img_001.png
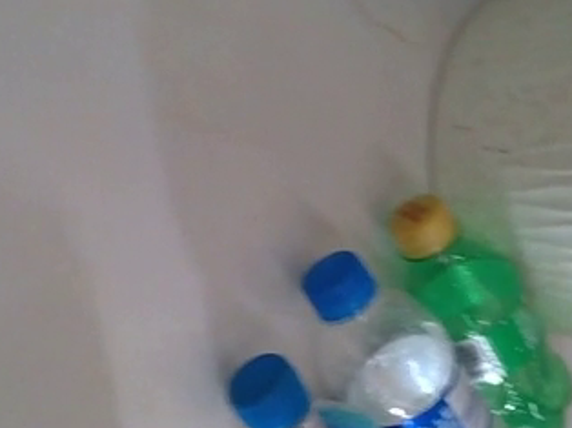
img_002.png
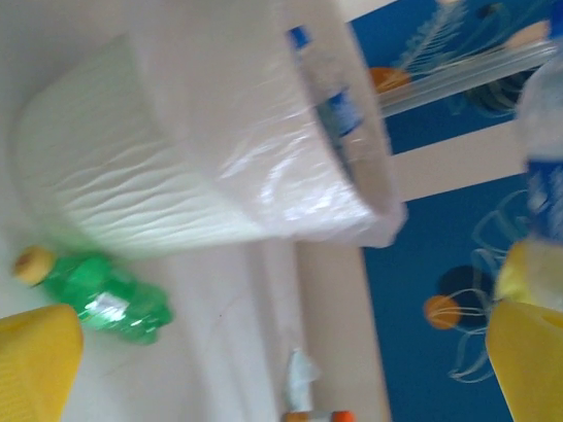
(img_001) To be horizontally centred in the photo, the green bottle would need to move left.
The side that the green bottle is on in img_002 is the left.
